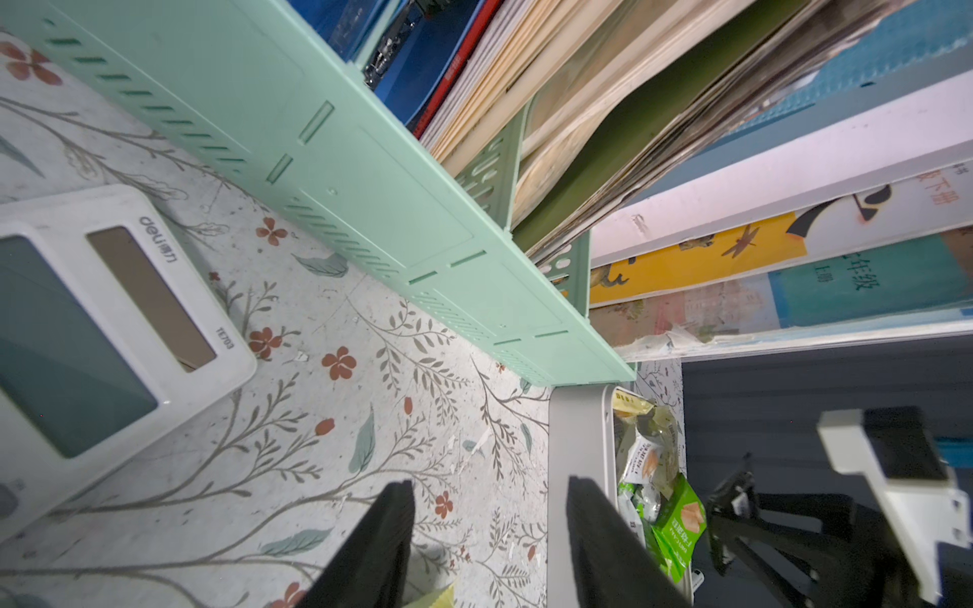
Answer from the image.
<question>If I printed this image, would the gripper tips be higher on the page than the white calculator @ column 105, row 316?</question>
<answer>No.</answer>
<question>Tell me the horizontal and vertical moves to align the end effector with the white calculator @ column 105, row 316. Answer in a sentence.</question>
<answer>It needs 122 mm left and 35 mm up.</answer>
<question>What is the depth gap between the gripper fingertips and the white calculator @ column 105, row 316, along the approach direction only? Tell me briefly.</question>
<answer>Still 33 mm.</answer>
